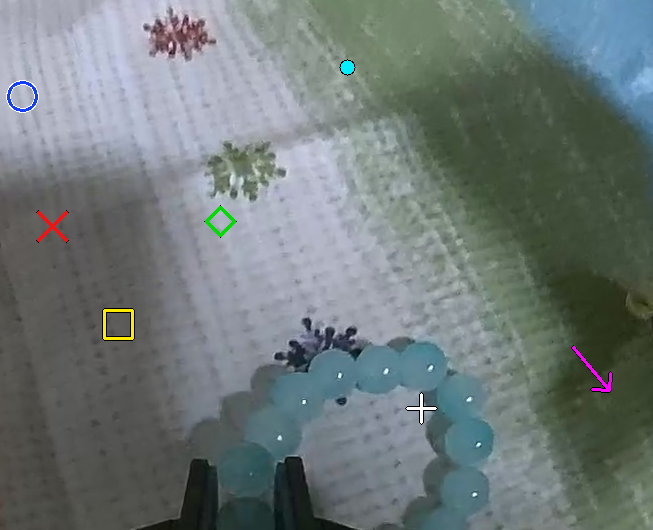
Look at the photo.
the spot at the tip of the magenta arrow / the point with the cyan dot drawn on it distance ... 12.6 centimeters
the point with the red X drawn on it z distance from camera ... 15.4 centimeters
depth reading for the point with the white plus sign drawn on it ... 14.8 centimeters
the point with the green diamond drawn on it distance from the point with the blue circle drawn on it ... 7.7 centimeters
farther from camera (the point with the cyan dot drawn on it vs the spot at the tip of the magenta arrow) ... the point with the cyan dot drawn on it
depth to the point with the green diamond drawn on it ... 16.2 centimeters
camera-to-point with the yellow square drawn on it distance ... 14.5 centimeters
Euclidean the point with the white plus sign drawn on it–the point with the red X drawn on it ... 10.6 centimeters
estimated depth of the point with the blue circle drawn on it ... 17.1 centimeters
